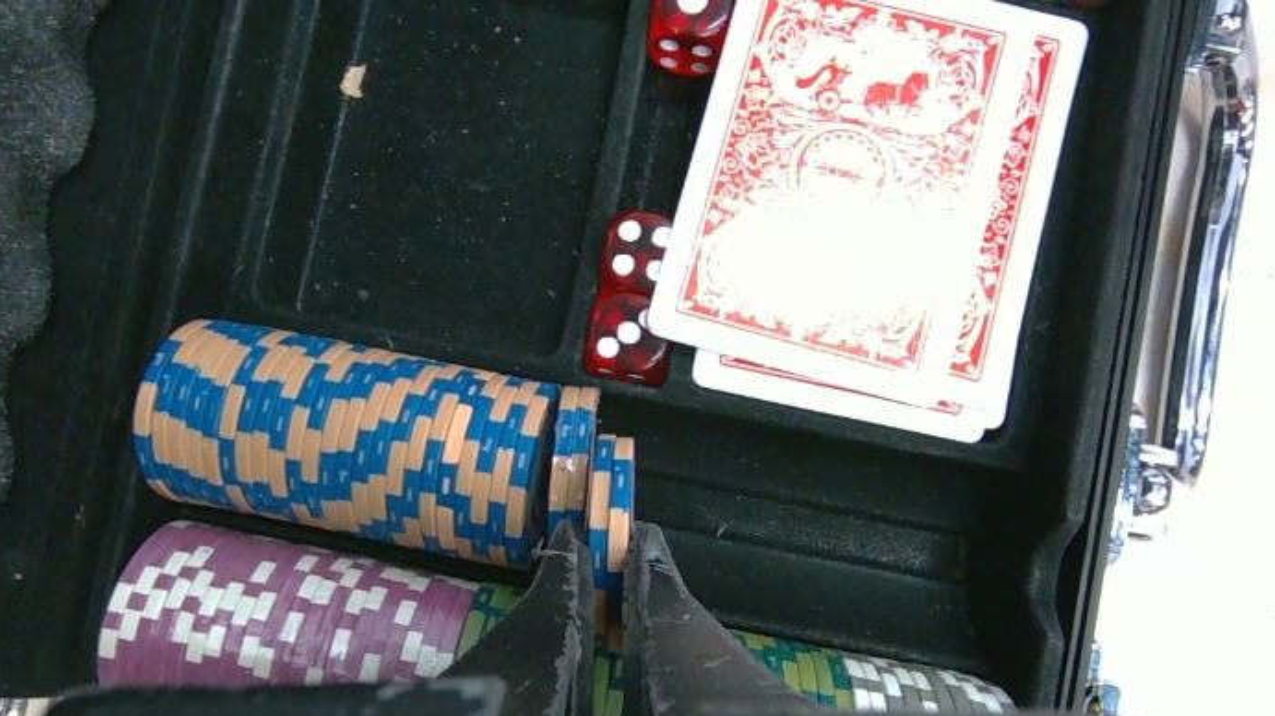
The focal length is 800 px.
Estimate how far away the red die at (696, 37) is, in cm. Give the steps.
Physical size ≈ 1.7 cm
Edge pixels: (648, 37), (724, 37)
Apparent size = 724 − 648 = 76 px
Distance = focal length × physical size ÷ apparent size = 800 × 1.7 ÷ 76 = 17.9 cm
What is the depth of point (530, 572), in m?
0.117
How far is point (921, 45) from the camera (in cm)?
17.0
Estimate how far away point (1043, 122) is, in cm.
17.0
